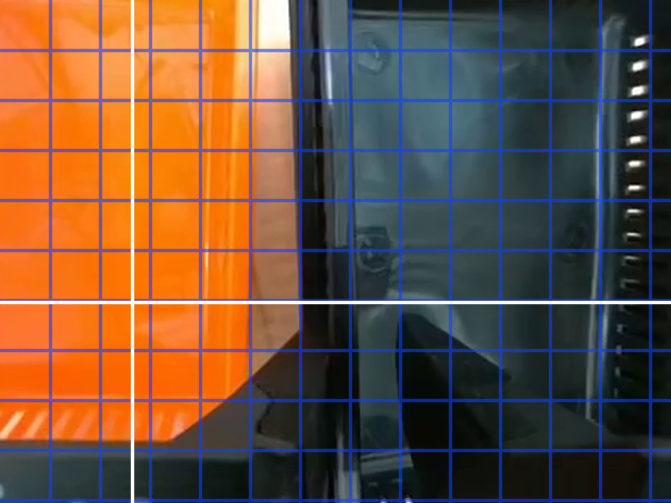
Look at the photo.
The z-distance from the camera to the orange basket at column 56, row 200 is 15.7 cm.
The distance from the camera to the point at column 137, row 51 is 15.3 cm.
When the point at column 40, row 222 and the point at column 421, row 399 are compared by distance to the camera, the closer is the point at column 421, row 399.
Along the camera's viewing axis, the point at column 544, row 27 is 16.6 cm out.
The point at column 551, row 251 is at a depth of 17.8 cm.
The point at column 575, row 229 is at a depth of 17.8 cm.
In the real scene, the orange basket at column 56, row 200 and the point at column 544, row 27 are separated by 16.4 cm, point to point.
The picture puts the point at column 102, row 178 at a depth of 15.7 cm.
